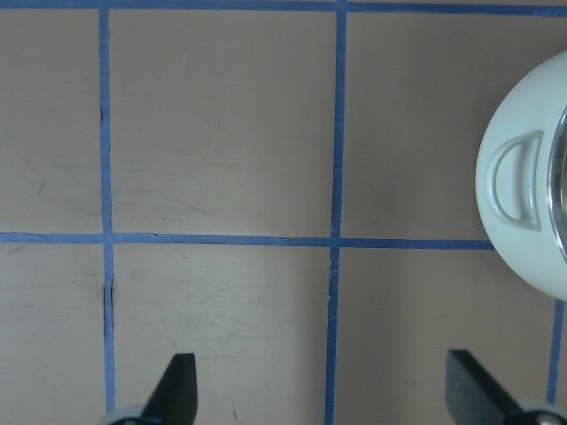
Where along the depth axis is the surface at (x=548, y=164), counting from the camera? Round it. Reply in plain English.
The camera sees the surface at (x=548, y=164) at a depth of 11 inches.

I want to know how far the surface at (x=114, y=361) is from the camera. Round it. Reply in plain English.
The surface at (x=114, y=361) has a depth from the camera of 17 inches.

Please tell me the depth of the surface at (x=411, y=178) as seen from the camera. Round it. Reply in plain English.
The photo places the surface at (x=411, y=178) at a depth of 17 inches.

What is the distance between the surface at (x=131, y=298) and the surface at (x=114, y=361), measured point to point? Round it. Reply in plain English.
The actual distance between the surface at (x=131, y=298) and the surface at (x=114, y=361) is close to 3 inches.

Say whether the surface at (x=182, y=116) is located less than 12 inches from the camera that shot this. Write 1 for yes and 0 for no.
0

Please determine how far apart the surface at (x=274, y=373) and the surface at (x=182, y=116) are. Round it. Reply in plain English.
The direct distance between the surface at (x=274, y=373) and the surface at (x=182, y=116) works out to 11 inches.

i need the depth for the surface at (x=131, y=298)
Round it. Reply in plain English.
The photo places the surface at (x=131, y=298) at a depth of 17 inches.

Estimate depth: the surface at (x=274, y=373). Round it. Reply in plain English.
From where the picture was taken, the surface at (x=274, y=373) is about 17 inches away.

